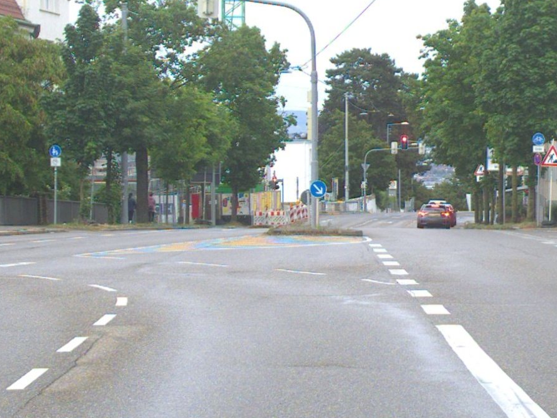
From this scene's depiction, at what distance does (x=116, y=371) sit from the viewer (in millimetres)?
15960

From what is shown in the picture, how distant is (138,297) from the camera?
24.7m

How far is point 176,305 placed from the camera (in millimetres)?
23612

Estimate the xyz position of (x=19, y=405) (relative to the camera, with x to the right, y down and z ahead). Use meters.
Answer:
(-1.63, 1.23, 13.66)

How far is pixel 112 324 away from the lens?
67.6 feet

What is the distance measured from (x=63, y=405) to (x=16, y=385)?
1.47 m

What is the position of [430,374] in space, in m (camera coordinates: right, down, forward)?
(1.13, 1.22, 15.98)

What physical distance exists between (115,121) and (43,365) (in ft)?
202

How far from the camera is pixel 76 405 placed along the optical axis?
13614 mm

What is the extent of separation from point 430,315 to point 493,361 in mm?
5122

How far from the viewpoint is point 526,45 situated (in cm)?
7586

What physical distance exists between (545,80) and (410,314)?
53942 mm

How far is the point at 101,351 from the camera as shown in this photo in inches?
701

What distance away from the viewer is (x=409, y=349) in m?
17.9

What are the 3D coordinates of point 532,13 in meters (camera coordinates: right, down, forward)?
(9.12, -6.96, 77.00)

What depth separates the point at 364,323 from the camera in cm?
2088
